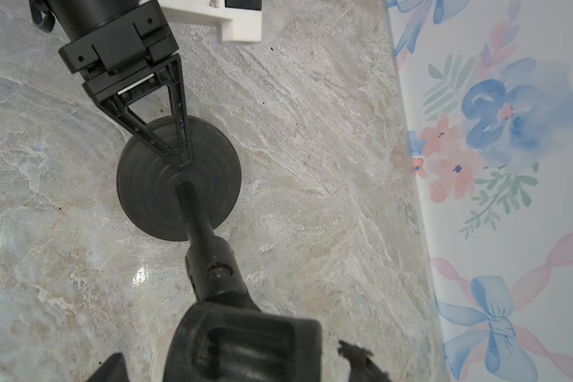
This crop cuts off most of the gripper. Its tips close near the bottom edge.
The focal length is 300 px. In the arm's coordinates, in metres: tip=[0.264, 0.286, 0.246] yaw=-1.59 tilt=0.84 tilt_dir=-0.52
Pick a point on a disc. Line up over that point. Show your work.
Disc: at (148, 178)
Spot straight below the gripper: (131, 308)
Offset right in the image ≈ -0.009 m (as if seen from straight overhead; perspective puts the point's pixel right of the landing spot)
Offset up in the image ≈ 0.104 m
Image right, in the arm's axes = (cos(yaw), sin(yaw)) = (cos(-1.59), sin(-1.59)) = (-0.019, -1.000)
Image up, in the arm's axes = (-sin(yaw), cos(yaw)) = (1.000, -0.019)
Move = offset right * image right + offset up * image up = -0.009 * (-0.019, -1.000) + 0.104 * (1.000, -0.019) = (0.104, 0.007) m
Target = tip + move = (0.264, 0.286) + (0.104, 0.007) = (0.368, 0.293) m
Distance to move = sqrt(0.104^2 + 0.007^2) = 0.104 m
Already lined up (within 0.02 m)? 0.104 >= 0.02, so no
